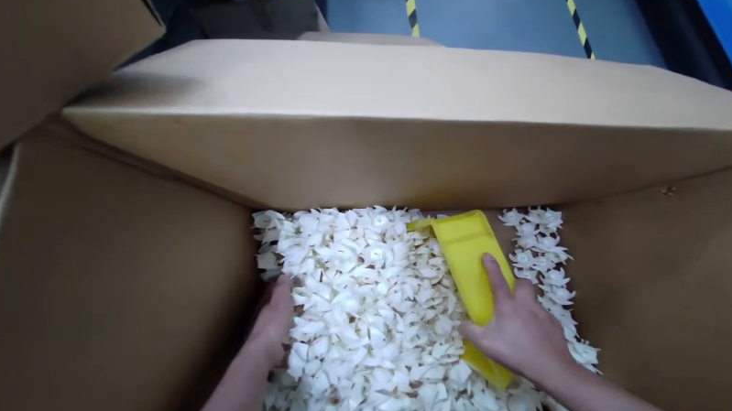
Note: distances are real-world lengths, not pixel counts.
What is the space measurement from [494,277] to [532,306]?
53mm

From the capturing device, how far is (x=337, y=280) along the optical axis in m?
0.407

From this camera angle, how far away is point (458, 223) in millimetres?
327

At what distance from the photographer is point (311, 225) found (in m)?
0.428

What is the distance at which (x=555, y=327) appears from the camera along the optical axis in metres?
0.279

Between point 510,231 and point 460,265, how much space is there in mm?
257

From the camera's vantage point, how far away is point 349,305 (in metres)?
0.358

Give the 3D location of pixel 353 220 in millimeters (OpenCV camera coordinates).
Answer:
(-14, 27, 413)

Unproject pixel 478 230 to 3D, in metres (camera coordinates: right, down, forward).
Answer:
(0.134, 0.040, 0.329)

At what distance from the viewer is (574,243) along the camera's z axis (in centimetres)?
46.1

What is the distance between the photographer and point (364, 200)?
425 mm

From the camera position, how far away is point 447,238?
324mm

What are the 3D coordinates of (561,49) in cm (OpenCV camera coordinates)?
(86.0, -91.4, 113.0)

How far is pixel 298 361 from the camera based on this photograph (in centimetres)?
35.9
